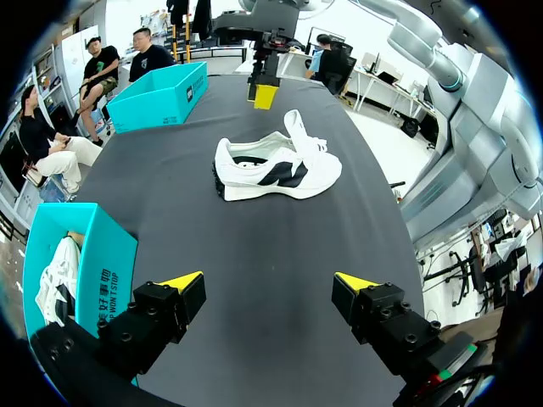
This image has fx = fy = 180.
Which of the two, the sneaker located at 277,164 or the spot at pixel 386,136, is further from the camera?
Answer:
the spot at pixel 386,136
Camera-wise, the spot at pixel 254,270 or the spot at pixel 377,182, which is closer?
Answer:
the spot at pixel 254,270
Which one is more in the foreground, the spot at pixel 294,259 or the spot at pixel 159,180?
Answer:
the spot at pixel 294,259
